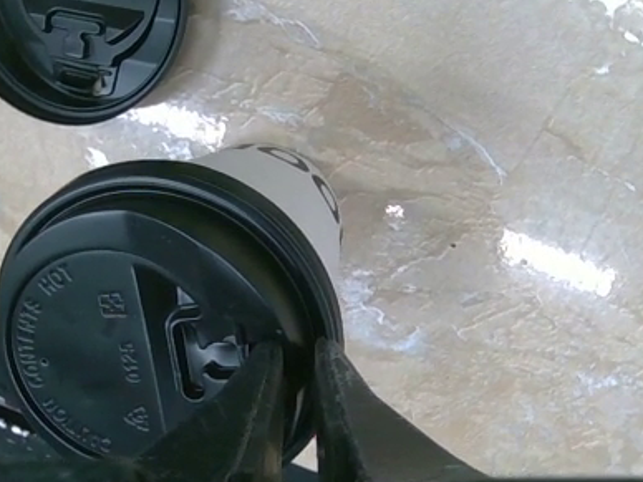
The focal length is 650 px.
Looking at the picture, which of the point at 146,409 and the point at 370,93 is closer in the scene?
the point at 146,409

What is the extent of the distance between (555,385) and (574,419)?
0.02 m

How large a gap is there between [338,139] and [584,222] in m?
0.10

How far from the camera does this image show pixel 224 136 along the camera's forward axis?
0.838 feet

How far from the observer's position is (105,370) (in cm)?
15.4

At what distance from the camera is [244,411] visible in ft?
0.32

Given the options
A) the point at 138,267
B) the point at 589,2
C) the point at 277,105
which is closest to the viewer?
the point at 138,267

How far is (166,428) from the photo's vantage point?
0.16 m

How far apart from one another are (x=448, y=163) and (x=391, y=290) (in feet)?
0.18

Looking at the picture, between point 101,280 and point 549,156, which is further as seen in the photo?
point 549,156

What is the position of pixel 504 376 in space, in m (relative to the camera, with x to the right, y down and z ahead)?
(0.075, 0.056, 0.266)

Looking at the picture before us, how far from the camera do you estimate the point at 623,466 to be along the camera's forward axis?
0.884 ft

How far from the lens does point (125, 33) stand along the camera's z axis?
242mm

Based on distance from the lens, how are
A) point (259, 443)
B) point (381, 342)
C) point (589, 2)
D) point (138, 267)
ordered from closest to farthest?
1. point (259, 443)
2. point (138, 267)
3. point (589, 2)
4. point (381, 342)

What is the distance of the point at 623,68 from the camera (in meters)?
0.22

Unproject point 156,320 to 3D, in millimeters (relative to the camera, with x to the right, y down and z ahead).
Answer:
(-37, 18, 146)

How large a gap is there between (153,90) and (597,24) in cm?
15.6

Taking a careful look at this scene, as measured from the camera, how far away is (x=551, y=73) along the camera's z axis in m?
0.23

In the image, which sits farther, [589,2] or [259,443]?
[589,2]

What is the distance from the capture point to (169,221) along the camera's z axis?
0.14 meters

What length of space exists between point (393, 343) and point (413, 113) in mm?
94

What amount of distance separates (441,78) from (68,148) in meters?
0.15

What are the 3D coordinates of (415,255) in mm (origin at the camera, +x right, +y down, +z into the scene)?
(36, 6, 257)
